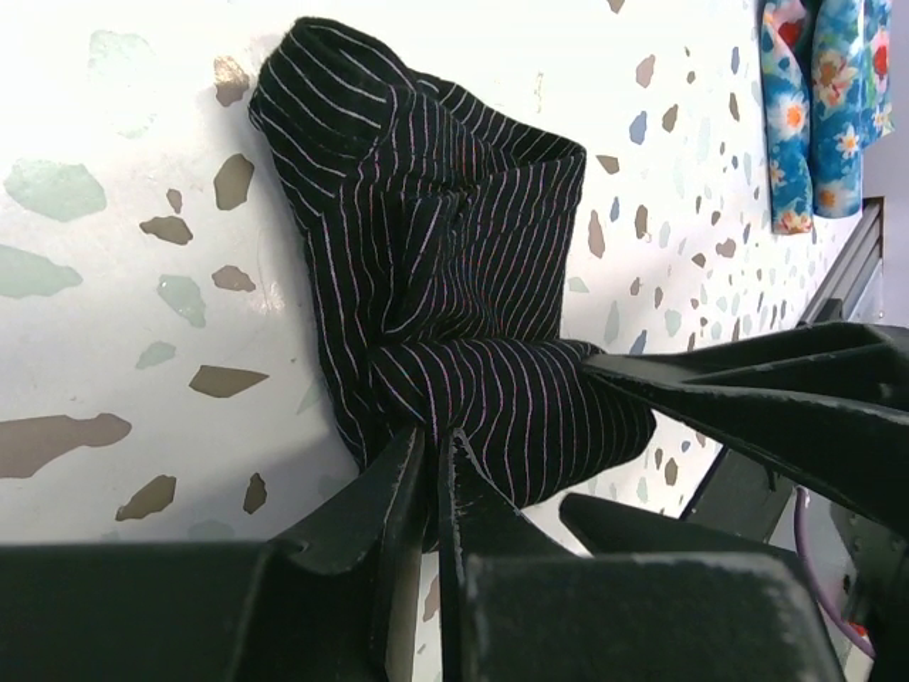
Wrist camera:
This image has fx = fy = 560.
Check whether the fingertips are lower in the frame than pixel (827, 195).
Yes.
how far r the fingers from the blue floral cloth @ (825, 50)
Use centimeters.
My estimate: 35.5 cm.
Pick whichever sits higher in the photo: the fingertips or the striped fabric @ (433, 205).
The striped fabric @ (433, 205) is higher in the photo.
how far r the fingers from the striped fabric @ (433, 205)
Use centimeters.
My estimate: 6.0 cm.
